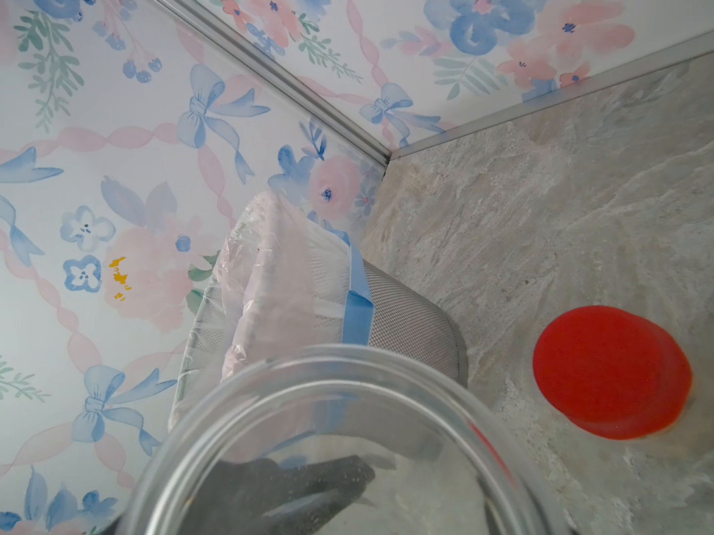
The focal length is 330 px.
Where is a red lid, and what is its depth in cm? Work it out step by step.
Position in the image: (611, 366)
Endpoints: (589, 431), (632, 314)
Size in the image = √((632 − 589)² + (431 − 314)²) = 125 px
Actual size ≈ 6.7 cm
Depth = focal length × actual size / size in the image = 330 × 6.7 / 125 = 17.7 cm
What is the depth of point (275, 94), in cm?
69.4
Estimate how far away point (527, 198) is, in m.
0.42
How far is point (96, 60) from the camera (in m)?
0.55
